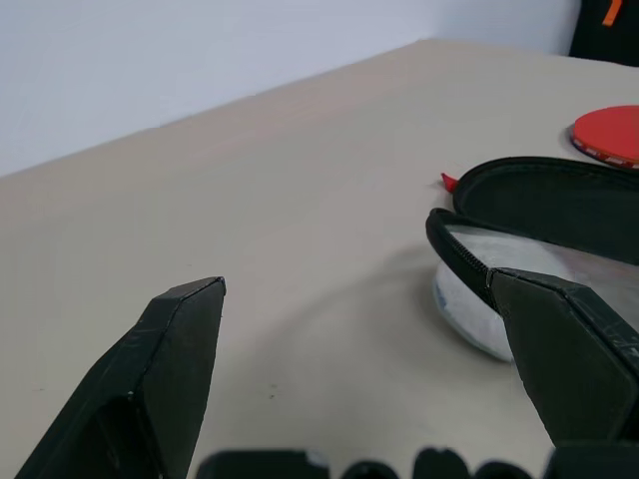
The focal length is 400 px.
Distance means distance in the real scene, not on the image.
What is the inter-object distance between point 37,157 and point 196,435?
1.769 feet

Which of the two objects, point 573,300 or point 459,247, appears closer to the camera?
point 573,300

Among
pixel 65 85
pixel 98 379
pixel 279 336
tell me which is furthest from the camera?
pixel 65 85

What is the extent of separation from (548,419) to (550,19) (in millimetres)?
1109

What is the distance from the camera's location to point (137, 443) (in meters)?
0.06

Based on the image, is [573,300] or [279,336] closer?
[573,300]

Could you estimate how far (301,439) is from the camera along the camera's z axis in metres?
0.18

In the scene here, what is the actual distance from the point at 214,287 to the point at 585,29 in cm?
116.7

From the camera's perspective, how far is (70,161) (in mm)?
451

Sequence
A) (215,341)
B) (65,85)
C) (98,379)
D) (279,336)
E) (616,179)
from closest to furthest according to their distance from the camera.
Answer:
(98,379)
(215,341)
(279,336)
(616,179)
(65,85)

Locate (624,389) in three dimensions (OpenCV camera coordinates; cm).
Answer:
(4.7, 2.3, 6.0)

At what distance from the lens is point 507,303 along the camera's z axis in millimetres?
95

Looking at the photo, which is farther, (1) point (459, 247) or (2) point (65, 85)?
(2) point (65, 85)

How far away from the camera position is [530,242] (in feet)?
0.59

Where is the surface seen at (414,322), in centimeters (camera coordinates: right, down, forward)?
(5.6, 4.8, 23.1)

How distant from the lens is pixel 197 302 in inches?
3.33

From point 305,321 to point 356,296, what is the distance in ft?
0.12

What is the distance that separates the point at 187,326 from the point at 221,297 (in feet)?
0.08

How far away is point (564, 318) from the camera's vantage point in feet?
0.24

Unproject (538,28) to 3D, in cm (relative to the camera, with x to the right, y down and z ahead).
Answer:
(50.6, -49.6, 89.4)

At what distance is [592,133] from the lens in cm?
37.0

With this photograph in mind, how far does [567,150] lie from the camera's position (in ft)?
1.26

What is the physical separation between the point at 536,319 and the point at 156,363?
0.07 m
